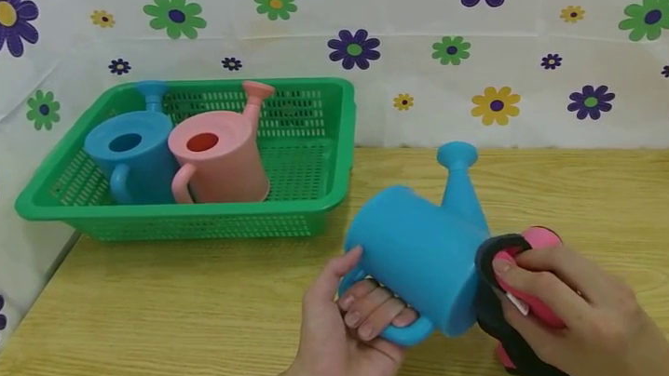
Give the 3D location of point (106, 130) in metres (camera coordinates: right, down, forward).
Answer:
(-0.268, -0.078, 0.592)

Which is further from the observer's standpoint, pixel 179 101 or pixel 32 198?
pixel 179 101

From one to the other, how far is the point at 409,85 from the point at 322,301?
0.39 m

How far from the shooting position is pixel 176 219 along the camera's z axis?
541mm

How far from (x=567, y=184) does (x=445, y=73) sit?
0.24 meters

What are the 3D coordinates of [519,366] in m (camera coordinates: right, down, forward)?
(0.145, 0.154, 0.381)

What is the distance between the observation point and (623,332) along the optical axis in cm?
29.2

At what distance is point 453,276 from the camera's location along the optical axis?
387mm

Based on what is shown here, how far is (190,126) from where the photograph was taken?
57.8 cm

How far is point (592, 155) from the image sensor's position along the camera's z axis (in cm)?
64.7

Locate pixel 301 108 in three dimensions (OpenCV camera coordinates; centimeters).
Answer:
(-4.8, -12.8, 69.0)

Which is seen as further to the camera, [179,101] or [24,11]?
[179,101]

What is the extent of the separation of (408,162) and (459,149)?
0.20 m

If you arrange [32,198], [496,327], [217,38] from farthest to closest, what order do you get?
[217,38] → [32,198] → [496,327]

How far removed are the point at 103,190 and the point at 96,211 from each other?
4.76 inches

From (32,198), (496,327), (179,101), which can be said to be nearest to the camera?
(496,327)

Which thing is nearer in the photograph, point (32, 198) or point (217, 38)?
point (32, 198)

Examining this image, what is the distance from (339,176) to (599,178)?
36.2cm

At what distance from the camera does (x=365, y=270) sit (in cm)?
43.5

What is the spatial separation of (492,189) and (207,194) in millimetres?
366

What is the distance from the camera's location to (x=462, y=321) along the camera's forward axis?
37.6cm

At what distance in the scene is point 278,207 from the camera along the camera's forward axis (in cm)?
51.1

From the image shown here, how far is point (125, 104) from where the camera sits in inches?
26.25
